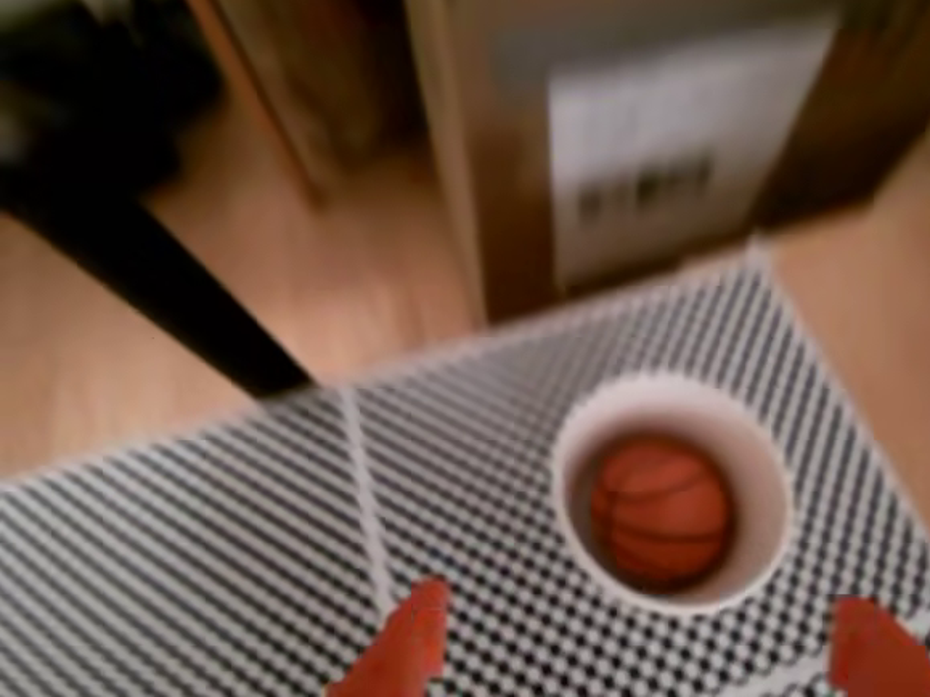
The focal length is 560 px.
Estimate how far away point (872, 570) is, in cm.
28.4
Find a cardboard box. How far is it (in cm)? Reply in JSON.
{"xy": [511, 5], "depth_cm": 30.6}
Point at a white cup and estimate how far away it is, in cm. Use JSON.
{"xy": [680, 407], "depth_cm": 25.2}
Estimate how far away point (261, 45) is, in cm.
79.4
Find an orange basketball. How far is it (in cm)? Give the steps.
Pixel: (662, 497)
Edges: (591, 511), (733, 511)
Size in pixels = 733 − 591 = 142 px
True size ≈ 6.4 cm
Depth = focal length × true size / size in pixels = 560 × 6.4 / 142 = 25.2 cm
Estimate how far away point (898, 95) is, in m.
0.499
